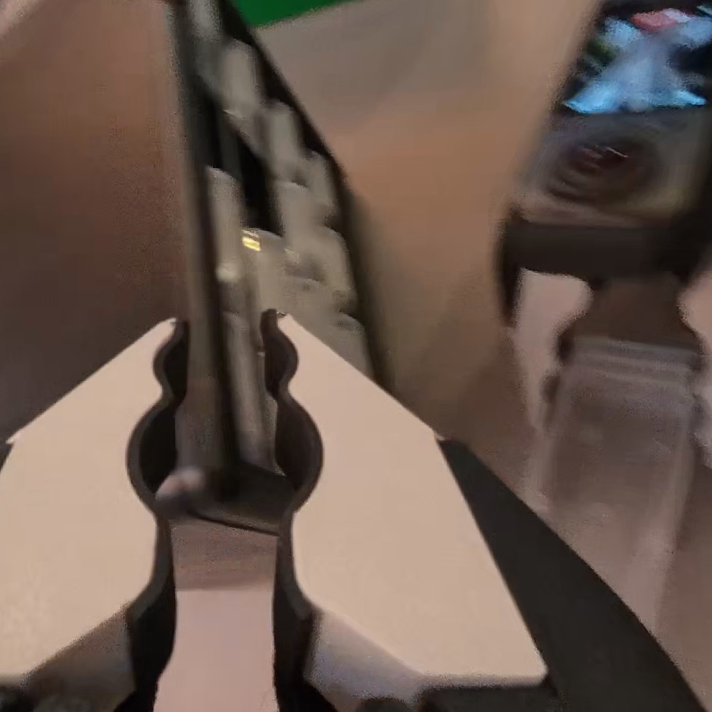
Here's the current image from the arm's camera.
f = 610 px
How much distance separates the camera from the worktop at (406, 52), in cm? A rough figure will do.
roughly 47 cm
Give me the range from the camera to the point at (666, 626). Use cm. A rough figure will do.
roughly 30 cm
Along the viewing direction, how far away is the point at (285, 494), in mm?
roughly 193 mm
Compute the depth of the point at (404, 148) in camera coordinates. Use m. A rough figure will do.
roughly 0.44 m
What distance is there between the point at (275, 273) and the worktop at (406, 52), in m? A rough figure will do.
roughly 0.28 m
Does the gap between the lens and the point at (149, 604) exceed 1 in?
yes
